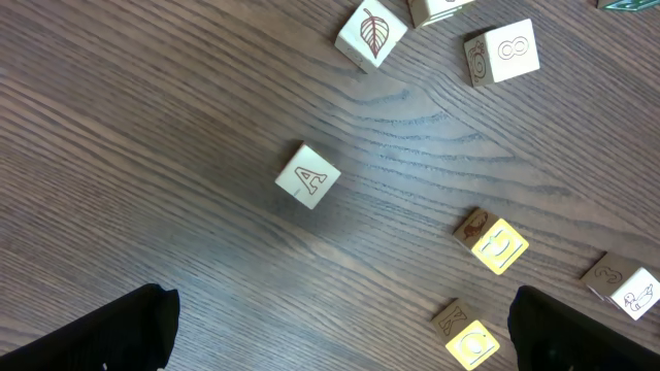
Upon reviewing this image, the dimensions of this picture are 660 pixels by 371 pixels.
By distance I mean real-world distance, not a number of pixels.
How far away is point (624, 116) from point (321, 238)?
0.24m

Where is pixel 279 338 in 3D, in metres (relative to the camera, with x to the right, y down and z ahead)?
(-0.040, 0.118, 0.259)

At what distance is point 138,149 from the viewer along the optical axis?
0.23m

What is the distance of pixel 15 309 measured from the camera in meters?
0.24

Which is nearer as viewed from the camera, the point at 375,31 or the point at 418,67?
the point at 375,31

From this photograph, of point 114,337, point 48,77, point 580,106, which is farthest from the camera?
point 580,106

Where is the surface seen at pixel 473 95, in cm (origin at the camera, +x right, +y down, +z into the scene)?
(10.0, -6.4, 23.4)

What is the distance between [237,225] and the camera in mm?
241

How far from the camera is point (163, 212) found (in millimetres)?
236

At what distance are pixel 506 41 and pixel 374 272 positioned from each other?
6.96 inches

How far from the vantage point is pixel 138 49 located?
216 millimetres

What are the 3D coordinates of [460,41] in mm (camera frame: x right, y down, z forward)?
(88, -99, 227)

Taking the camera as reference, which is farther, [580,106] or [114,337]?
[580,106]

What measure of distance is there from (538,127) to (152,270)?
0.30m

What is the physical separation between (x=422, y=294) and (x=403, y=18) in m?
0.20

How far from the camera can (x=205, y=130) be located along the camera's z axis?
227 mm

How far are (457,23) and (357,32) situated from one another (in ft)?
0.26

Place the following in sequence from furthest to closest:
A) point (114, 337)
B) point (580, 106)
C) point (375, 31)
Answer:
1. point (580, 106)
2. point (375, 31)
3. point (114, 337)

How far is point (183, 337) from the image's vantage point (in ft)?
0.83

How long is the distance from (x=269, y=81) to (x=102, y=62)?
0.356 feet

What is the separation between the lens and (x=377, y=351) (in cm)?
26.6

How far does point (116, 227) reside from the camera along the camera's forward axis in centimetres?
23.6

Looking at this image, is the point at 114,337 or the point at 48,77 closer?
the point at 114,337
